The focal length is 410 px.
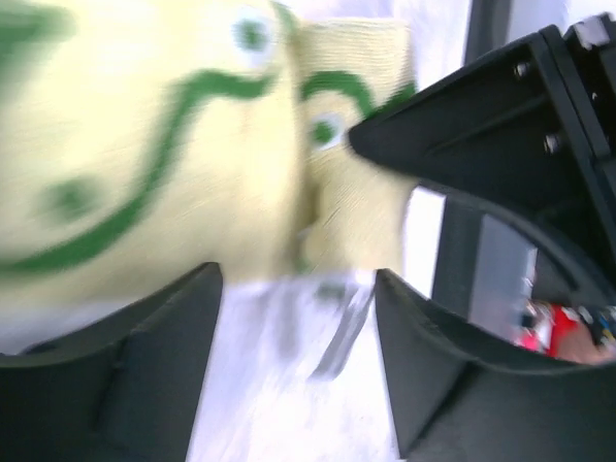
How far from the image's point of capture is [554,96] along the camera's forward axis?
0.139 metres

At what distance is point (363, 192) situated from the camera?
0.588 feet

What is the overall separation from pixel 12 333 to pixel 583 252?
18.2cm

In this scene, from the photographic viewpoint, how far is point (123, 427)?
7.6 cm

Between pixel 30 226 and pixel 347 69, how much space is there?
0.448 ft

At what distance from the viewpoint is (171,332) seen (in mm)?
101

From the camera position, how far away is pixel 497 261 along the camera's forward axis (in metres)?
0.569

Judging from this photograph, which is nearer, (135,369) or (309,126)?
(135,369)

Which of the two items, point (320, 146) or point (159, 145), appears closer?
point (159, 145)

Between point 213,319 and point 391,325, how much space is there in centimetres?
6.3

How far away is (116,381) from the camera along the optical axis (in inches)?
2.89

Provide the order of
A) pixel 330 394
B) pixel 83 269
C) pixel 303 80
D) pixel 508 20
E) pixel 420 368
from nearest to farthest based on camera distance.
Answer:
pixel 420 368, pixel 83 269, pixel 303 80, pixel 330 394, pixel 508 20

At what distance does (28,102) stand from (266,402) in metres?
0.158

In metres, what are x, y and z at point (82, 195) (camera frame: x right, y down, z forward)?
(-0.065, -0.010, 0.115)

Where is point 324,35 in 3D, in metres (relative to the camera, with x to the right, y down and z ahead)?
(0.007, -0.087, 0.180)

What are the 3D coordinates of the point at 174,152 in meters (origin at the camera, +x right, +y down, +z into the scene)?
(-0.045, -0.027, 0.137)

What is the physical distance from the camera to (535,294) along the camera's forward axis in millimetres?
975

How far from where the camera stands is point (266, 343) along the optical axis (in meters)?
0.191

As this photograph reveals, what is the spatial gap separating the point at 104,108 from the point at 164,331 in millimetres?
68

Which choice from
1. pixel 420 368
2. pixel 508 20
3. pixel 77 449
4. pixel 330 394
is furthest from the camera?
pixel 508 20

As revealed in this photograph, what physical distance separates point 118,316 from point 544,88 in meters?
0.156

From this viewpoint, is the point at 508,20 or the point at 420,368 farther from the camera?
the point at 508,20

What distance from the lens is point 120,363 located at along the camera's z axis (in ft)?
0.246
